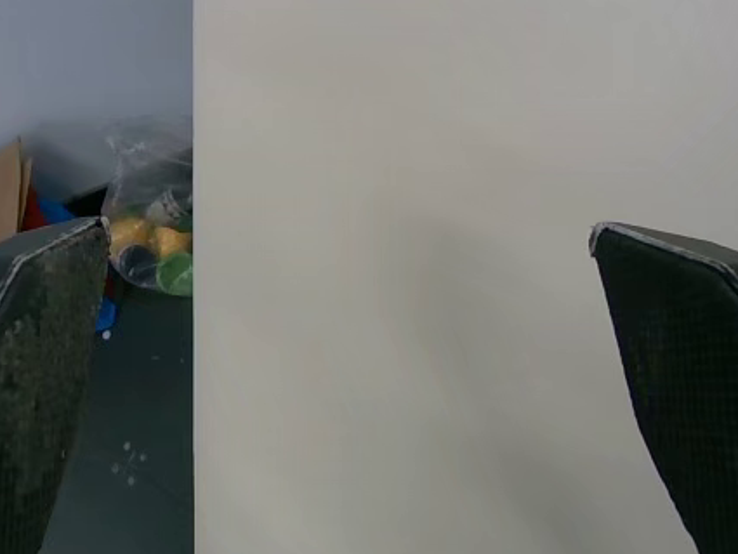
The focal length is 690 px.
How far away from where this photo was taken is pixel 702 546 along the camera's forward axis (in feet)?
0.253

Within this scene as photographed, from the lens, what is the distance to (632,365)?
9.3 cm

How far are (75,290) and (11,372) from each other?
0.021m

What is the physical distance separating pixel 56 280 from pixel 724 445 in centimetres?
7.5

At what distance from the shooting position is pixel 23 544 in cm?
6.7

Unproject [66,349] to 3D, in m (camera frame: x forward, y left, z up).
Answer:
(0.079, 0.036, -0.009)

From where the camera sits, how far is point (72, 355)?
3.20 inches

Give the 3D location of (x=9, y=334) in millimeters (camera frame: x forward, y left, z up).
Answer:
(64, 35, -6)

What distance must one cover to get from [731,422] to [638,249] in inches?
1.07

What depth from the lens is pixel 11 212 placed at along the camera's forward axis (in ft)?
2.779

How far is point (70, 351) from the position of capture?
0.080 metres

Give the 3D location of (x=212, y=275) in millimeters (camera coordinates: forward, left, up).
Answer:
(233, 54, 1)

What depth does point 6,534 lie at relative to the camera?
0.063 m

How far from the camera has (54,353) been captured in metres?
0.075

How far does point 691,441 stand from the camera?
0.257 feet
